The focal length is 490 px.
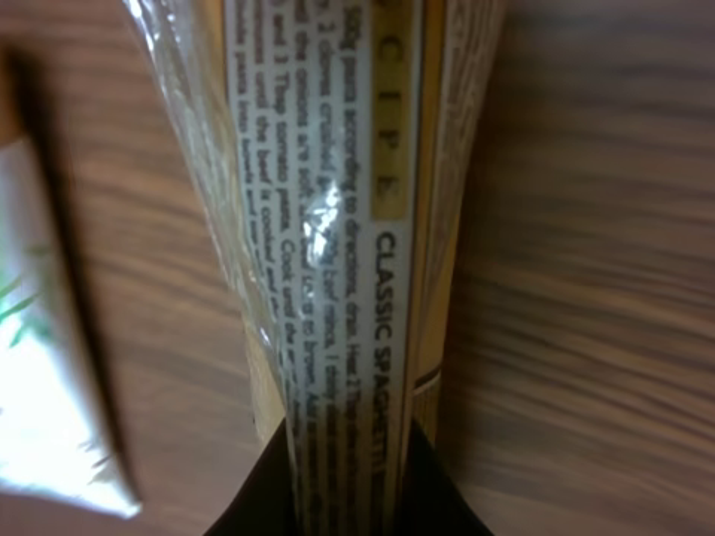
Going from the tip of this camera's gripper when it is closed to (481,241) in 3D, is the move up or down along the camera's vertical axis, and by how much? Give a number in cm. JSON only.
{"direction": "up", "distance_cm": 4.2}

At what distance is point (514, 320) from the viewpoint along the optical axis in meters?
0.152

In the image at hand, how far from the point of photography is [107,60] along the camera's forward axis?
146mm

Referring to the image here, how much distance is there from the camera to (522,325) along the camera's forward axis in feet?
0.500

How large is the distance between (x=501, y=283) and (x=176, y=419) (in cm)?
14.8

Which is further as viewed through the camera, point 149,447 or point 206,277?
point 149,447

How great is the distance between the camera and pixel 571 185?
132mm

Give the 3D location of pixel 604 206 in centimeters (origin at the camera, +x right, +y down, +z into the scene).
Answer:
(6.7, -1.7, 13.3)

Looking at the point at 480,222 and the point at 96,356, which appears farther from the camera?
the point at 96,356

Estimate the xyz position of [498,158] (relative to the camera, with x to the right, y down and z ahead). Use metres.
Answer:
(0.038, -0.030, 0.132)

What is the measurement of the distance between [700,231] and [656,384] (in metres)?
0.051

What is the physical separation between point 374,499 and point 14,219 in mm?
142

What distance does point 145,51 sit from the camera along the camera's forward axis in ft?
0.458

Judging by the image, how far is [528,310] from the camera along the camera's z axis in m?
0.150

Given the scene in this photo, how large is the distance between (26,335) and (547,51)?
181 mm

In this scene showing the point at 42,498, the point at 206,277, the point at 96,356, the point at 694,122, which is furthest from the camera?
the point at 42,498

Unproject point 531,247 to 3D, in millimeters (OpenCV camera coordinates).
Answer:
(50, -6, 141)

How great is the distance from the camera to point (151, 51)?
13.9cm

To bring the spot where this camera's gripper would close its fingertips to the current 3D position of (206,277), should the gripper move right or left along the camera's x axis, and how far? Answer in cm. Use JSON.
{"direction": "left", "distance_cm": 5.2}

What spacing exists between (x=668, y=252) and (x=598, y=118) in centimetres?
4.3

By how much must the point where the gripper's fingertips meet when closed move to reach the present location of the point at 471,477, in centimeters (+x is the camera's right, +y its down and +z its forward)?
(4.5, 4.5, 8.9)

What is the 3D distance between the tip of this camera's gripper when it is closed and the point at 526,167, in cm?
8.6

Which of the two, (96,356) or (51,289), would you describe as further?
(96,356)

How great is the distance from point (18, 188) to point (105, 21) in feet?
0.185

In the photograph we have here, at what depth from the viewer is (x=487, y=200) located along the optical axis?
0.451 ft

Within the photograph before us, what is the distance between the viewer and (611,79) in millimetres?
120

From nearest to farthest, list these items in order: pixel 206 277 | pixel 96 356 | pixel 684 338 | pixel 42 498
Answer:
1. pixel 684 338
2. pixel 206 277
3. pixel 96 356
4. pixel 42 498
